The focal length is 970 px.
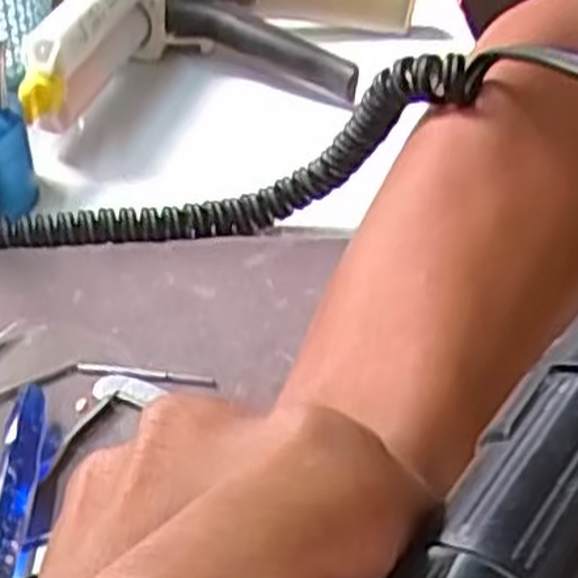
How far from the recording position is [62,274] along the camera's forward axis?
1.126ft

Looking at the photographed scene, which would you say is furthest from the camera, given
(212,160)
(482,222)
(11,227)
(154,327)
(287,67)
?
(212,160)

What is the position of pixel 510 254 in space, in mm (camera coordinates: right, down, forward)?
(60, -9, 272)

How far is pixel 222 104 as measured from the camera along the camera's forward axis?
48.3 cm

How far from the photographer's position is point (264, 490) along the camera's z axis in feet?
0.405

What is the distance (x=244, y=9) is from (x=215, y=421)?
342 mm

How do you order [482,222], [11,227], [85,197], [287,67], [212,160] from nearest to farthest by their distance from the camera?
1. [482,222]
2. [11,227]
3. [85,197]
4. [287,67]
5. [212,160]

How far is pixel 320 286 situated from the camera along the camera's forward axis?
1.076 ft

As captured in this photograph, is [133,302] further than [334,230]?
No

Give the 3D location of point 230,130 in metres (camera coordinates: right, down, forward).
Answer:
(-0.030, -0.080, 0.495)

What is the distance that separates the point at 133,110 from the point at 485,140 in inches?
9.96

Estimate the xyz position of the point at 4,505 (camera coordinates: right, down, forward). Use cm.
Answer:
(-7.3, 5.5, 23.9)

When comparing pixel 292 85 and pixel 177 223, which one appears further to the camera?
pixel 292 85

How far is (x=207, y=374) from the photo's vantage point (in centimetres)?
29.8

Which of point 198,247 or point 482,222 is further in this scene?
point 198,247

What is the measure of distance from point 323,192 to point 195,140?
16.9 cm

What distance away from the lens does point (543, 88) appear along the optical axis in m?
0.310

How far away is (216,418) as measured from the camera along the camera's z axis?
151 mm

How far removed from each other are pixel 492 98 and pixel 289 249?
88 millimetres

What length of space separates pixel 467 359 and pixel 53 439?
0.121m

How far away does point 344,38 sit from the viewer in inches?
19.41

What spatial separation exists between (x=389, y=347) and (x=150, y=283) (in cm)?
12.0

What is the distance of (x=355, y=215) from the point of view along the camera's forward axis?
366 millimetres
